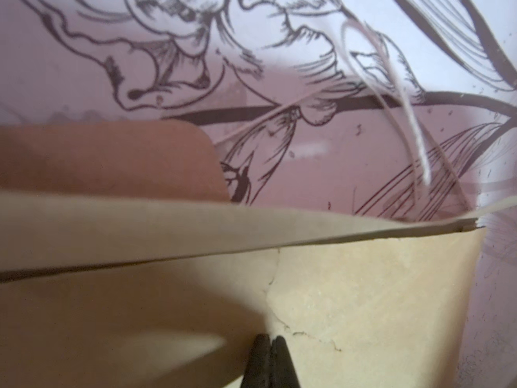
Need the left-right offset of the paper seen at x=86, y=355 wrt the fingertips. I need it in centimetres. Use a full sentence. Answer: Taken left-right from the claw, the paper seen at x=86, y=355 is located 4.9 cm to the left.
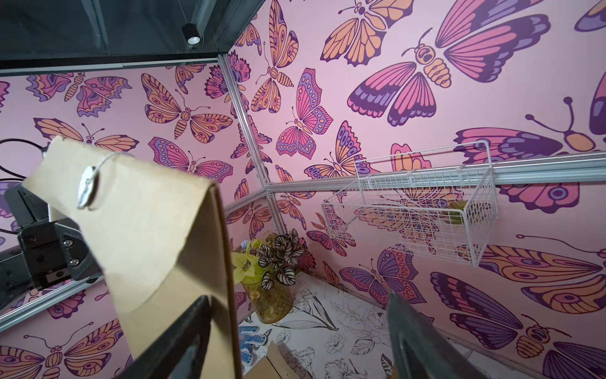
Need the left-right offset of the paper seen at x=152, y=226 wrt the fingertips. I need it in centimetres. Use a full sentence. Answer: Taken left-right from the claw, the paper seen at x=152, y=226 is located 6.8 cm to the left.
